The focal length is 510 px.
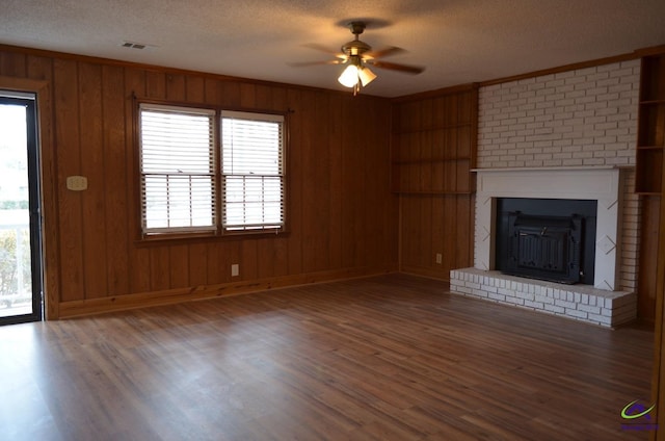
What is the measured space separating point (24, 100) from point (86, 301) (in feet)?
6.36

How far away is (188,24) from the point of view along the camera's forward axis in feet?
12.5

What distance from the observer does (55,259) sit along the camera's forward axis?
471 cm

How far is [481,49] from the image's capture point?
4.52 metres

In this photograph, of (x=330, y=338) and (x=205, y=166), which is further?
(x=205, y=166)

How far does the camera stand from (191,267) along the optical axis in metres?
5.55

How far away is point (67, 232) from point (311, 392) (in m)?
3.04

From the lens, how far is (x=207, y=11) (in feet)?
11.6

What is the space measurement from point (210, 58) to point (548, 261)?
156 inches

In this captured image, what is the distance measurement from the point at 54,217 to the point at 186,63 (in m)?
1.94

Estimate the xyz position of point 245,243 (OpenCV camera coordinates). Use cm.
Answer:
(-102, 27, 593)

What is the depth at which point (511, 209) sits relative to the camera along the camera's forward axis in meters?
5.75

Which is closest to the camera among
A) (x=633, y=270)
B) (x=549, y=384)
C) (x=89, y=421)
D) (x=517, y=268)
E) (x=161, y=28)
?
(x=89, y=421)

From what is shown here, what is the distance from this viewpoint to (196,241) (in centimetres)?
556

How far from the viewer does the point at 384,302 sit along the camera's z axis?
5492mm

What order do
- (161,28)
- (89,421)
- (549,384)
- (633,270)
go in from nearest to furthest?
(89,421)
(549,384)
(161,28)
(633,270)

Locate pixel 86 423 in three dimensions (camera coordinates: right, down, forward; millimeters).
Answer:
(-1309, 1082, 2697)

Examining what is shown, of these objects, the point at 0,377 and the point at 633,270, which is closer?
the point at 0,377

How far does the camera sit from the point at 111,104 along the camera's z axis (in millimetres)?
4953

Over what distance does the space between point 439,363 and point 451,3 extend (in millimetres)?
2471

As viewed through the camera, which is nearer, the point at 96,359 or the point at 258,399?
the point at 258,399

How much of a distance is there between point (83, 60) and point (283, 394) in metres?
3.68

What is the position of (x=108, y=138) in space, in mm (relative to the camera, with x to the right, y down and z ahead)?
(-2188, -797, 4949)
